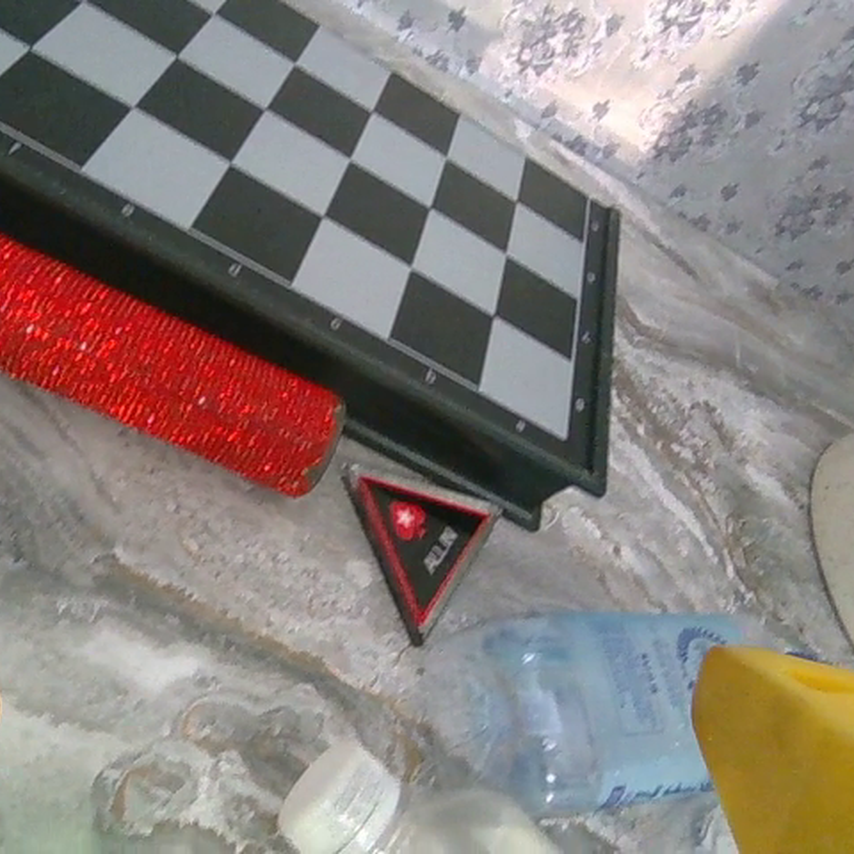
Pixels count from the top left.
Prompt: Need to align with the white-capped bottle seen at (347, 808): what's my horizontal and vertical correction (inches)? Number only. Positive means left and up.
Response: [-0.1, -3.4]

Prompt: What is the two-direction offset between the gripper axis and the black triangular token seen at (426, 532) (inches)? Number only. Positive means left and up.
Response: [-1.3, -3.0]

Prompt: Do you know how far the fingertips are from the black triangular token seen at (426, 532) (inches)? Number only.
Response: 6.8

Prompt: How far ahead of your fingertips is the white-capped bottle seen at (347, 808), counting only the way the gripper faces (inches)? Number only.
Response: 1.8

